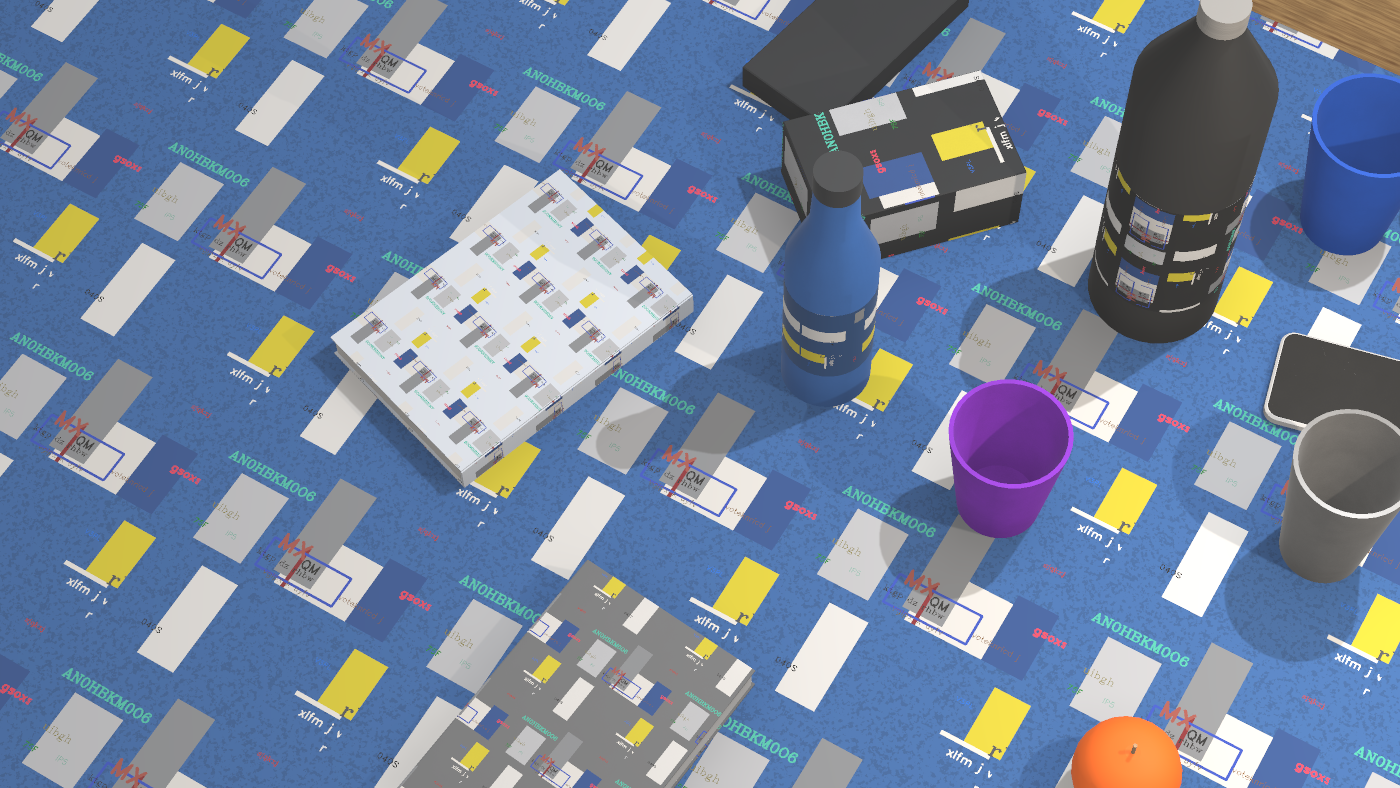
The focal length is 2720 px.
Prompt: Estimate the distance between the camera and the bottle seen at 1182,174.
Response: approximately 1.65 meters

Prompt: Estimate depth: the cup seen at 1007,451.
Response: approximately 1.76 meters

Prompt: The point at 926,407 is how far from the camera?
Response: approximately 1.80 meters

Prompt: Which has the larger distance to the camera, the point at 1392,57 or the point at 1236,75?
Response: the point at 1392,57

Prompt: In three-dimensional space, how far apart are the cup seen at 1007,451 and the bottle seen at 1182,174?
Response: approximately 0.22 meters

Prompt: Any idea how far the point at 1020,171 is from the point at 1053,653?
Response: approximately 0.33 meters

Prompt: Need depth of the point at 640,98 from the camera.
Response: approximately 1.92 meters

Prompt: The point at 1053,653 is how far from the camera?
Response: approximately 1.71 meters

